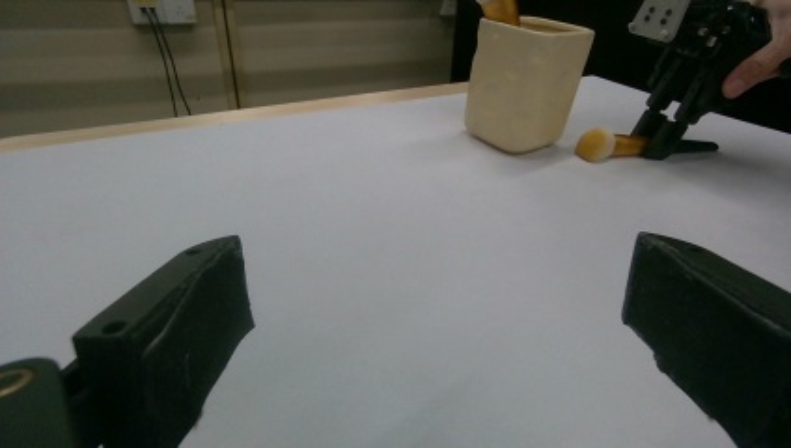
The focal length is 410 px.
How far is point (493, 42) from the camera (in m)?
0.353
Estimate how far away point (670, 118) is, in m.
0.503
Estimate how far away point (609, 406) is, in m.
0.176
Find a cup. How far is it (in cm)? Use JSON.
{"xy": [530, 56], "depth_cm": 33.1}
